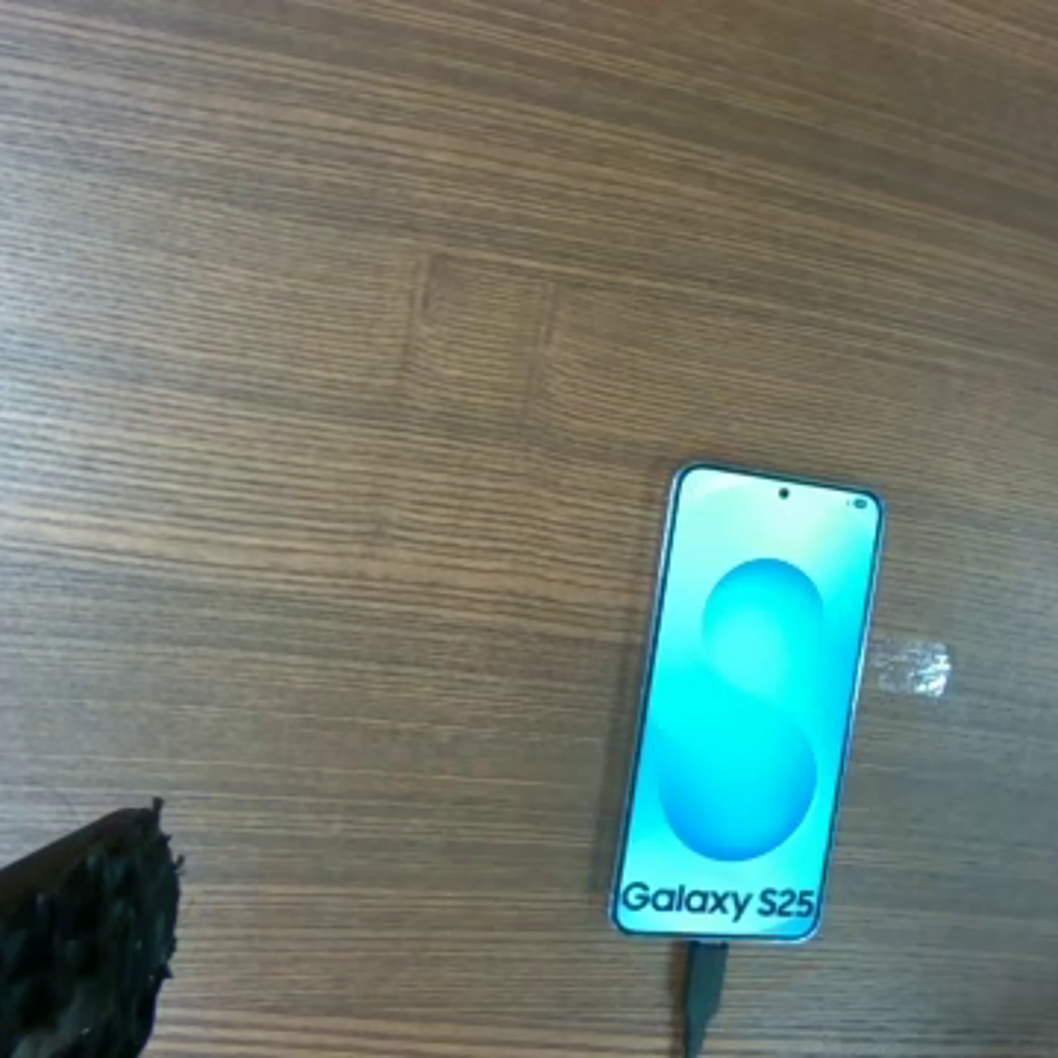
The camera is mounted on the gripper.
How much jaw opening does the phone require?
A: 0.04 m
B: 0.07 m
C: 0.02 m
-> B
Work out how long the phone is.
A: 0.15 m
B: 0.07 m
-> A
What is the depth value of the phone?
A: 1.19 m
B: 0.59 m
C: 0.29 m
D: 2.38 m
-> C
